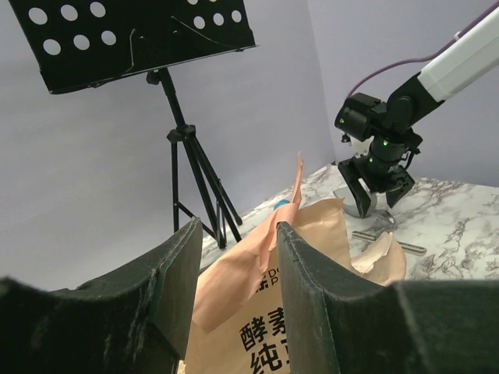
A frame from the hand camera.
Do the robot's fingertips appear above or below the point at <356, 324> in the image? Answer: above
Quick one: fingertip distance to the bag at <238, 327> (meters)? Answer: about 0.128m
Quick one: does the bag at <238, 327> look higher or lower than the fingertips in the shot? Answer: lower
